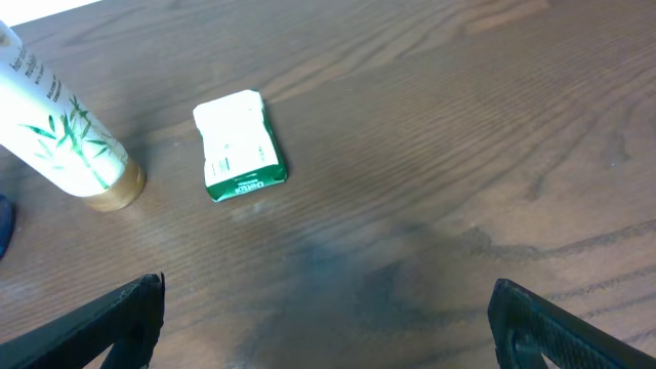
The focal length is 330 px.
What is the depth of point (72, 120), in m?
0.201
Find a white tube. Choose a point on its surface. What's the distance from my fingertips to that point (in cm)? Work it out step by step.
Where the fingertips would meet: pixel (324, 305), depth: about 9.5 cm
White tube: pixel (56, 134), depth: about 19.5 cm
Ahead = object depth - fingertip depth = 19.5 - 9.5 = 10.0 cm
Right of the fingertips: about -15.9 cm
Down from the fingertips: about -6.3 cm
Distance = sqrt(ahead^2 + right^2 + down^2) = sqrt(10.0^2 + (-15.9)^2 + (-6.3)^2) = 19.8 cm
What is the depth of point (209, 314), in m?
0.204
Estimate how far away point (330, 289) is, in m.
0.204
